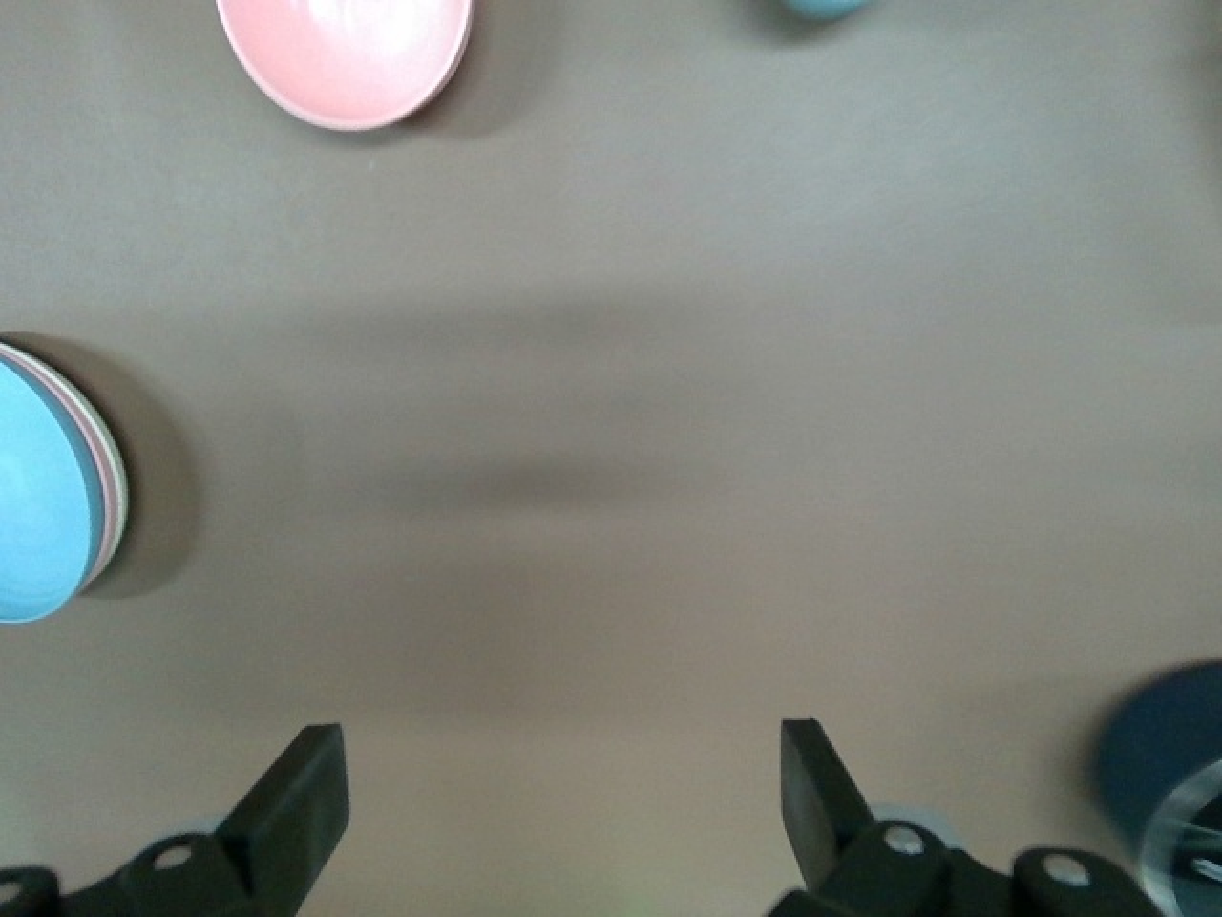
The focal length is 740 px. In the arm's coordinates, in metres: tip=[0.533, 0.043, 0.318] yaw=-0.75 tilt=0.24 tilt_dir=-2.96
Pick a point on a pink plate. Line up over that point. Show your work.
Pink plate: pixel (346, 65)
Going straight down, the gripper lands at: (665, 402)
Error right in the picture ≈ -0.185 m
Error up in the picture ≈ 0.198 m
Picture right, in the arm's axes = (cos(yaw), sin(yaw)) = (cos(-0.75), sin(-0.75)) = (0.732, -0.682)
Picture up, in the arm's axes = (-sin(yaw), cos(yaw)) = (0.682, 0.732)
Move = error right × picture right + error up × picture up = -0.185 × (0.732, -0.682) + 0.198 × (0.682, 0.732) = (0.000, 0.271) m
Goal = tip + move = (0.533, 0.043) + (0.000, 0.271) = (0.533, 0.314) m
Distance to move = √(0.000² + 0.271²) = 0.271 m
Lined up before the move (within 0.02 m)? 0.271 ≥ 0.02, so no
